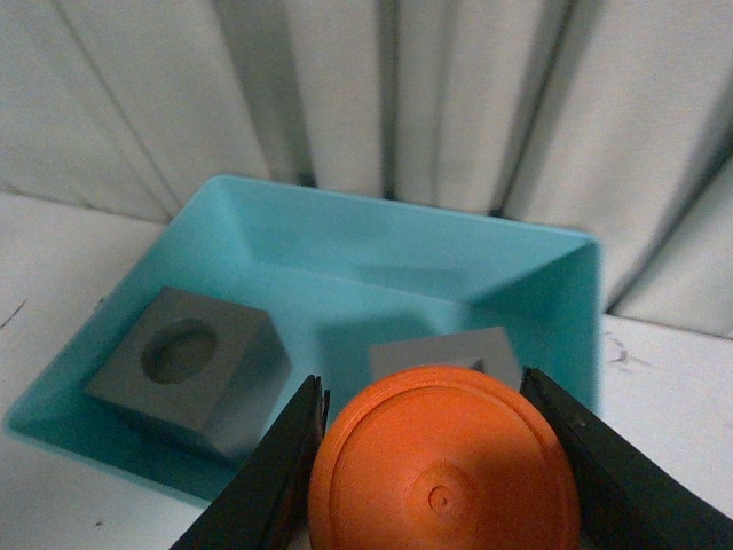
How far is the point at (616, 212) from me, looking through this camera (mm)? 311 millimetres
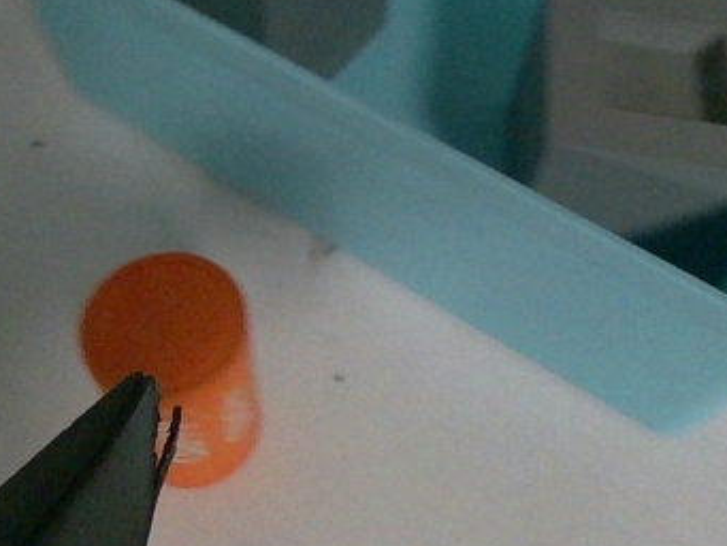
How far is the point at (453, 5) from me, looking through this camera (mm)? 421 millimetres
